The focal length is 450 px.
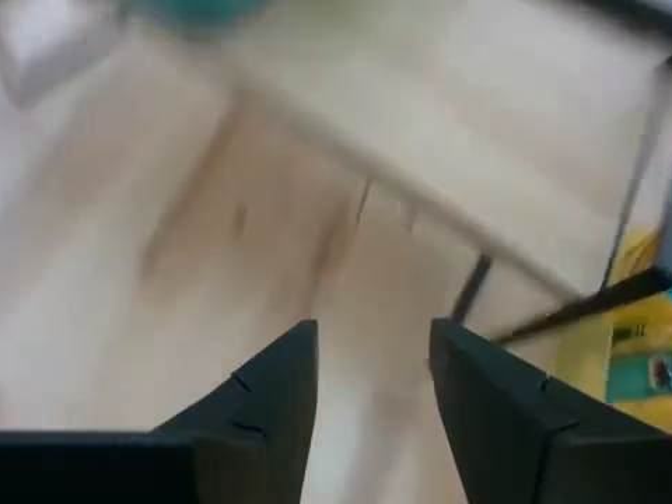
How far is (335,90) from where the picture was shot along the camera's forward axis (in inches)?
8.91

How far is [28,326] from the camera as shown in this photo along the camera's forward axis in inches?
10.56

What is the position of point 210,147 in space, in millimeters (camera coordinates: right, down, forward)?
(-99, -82, 359)

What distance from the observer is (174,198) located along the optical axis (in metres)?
0.330

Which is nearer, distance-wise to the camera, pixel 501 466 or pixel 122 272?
pixel 501 466

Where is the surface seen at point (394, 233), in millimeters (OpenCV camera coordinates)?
(46, -15, 359)

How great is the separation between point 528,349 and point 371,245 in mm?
138

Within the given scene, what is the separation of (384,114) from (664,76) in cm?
19.9

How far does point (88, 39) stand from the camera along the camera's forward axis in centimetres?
39.7

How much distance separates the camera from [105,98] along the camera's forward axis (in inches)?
14.36

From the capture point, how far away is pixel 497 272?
0.362 meters

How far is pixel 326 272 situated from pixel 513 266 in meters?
0.153

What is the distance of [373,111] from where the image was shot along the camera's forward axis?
223 mm

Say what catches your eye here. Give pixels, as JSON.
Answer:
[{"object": "yellow bin", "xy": [669, 350]}]

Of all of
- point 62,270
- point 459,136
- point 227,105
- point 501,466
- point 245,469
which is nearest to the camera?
point 245,469

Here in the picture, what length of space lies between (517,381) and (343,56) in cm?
20.8

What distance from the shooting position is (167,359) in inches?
10.81

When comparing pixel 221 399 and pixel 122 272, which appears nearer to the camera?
pixel 221 399
